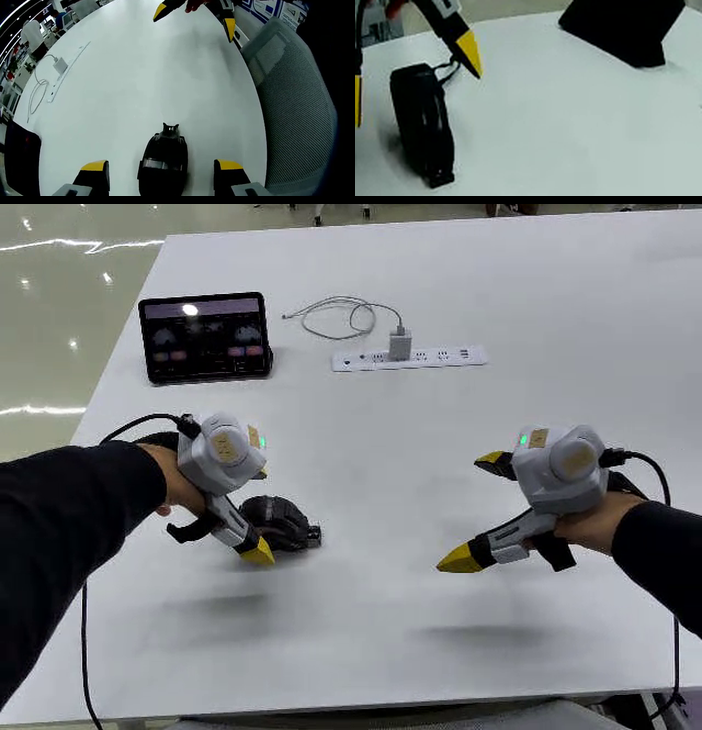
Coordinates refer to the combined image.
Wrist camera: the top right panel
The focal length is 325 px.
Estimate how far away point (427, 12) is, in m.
0.28
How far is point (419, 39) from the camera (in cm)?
59.8
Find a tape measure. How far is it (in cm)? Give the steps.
Pixel: (426, 120)
Endpoints: (412, 67), (437, 186)
Span in the image = √((437 - 412)² + (186 - 67)²) = 122 px
True span ≈ 11.1 cm
Depth = focal length · true span / span in the image = 325 · 11.1 / 122 = 29.6 cm
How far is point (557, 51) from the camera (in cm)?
52.4
